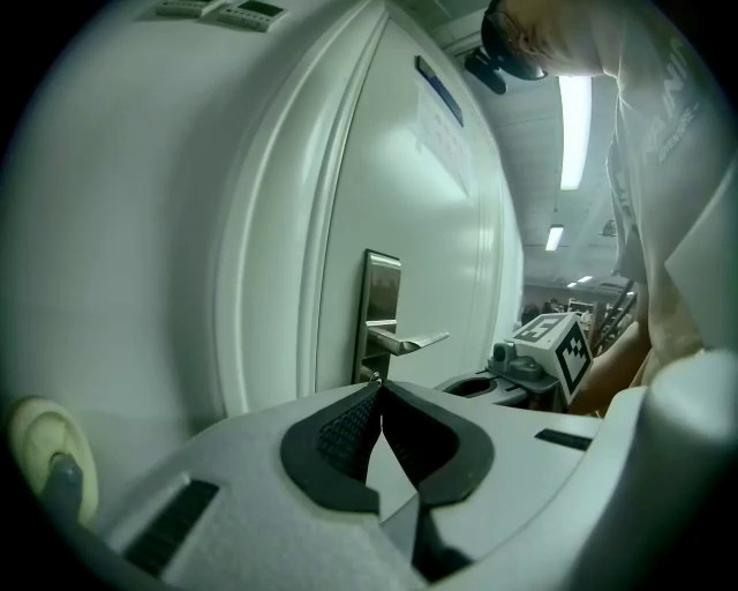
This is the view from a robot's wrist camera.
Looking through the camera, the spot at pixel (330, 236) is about 201 millimetres away.
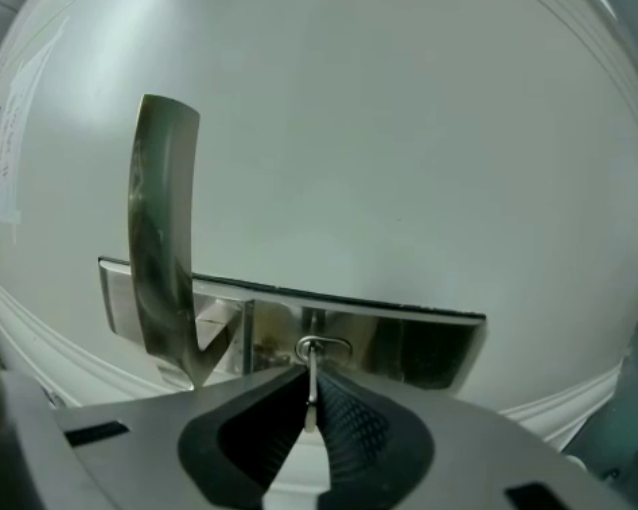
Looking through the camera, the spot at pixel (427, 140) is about 116 millimetres away.
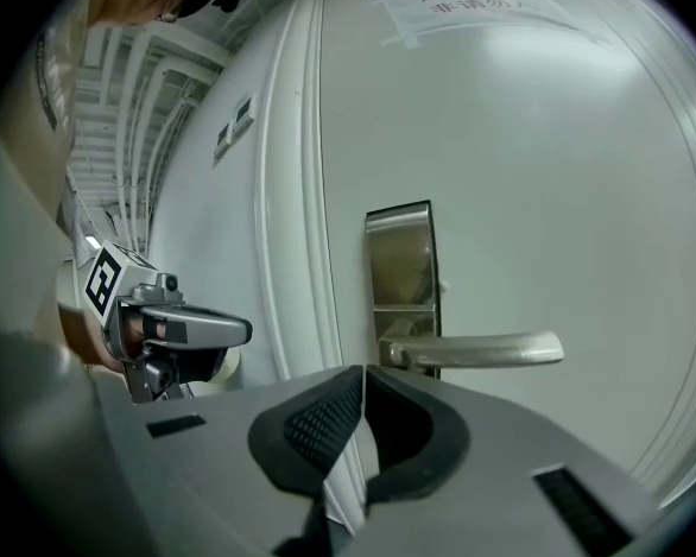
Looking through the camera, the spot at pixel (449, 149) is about 139 millimetres away.
